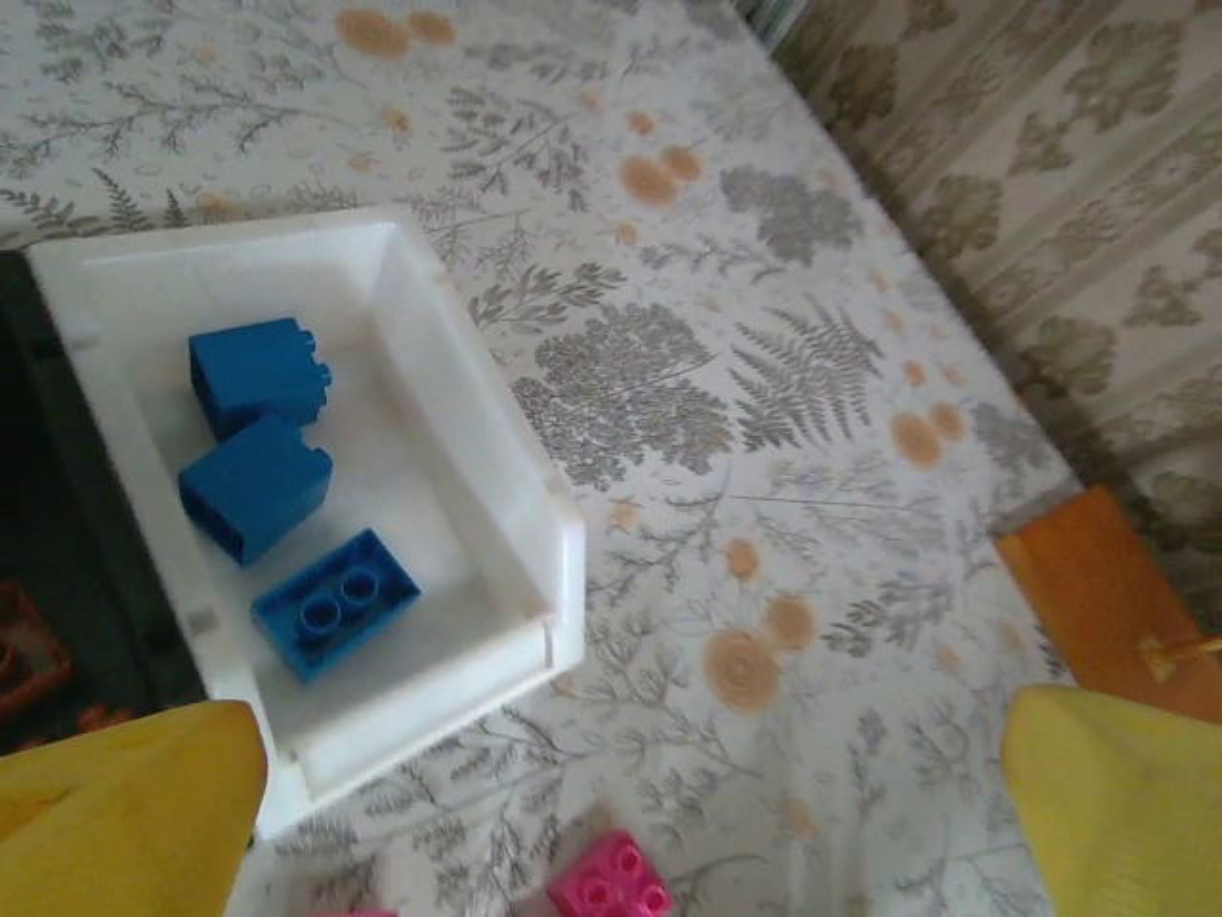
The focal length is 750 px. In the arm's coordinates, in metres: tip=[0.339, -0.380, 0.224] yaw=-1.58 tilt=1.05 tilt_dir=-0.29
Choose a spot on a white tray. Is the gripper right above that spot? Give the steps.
White tray: at (501, 430)
Where the gripper would land: (369, 838)
Error right in the picture ≈ 0.014 m
Error up in the picture ≈ 0.123 m
Picture right, in the arm's axes = (cos(yaw), sin(yaw)) = (cos(-1.58), sin(-1.58)) = (-0.009, -1.000)
Picture up, in the arm's axes = (-sin(yaw), cos(yaw)) = (1.000, -0.009)
Move = error right × picture right + error up × picture up = 0.014 × (-0.009, -1.000) + 0.123 × (1.000, -0.009) = (0.123, -0.015) m
Goal = tip + move = (0.339, -0.380) + (0.123, -0.015) = (0.462, -0.395) m
Length of the move = √(0.123² + (-0.015)²) = 0.124 m
Lined up (within 0.02 m)? 0.124 ≥ 0.02, so no
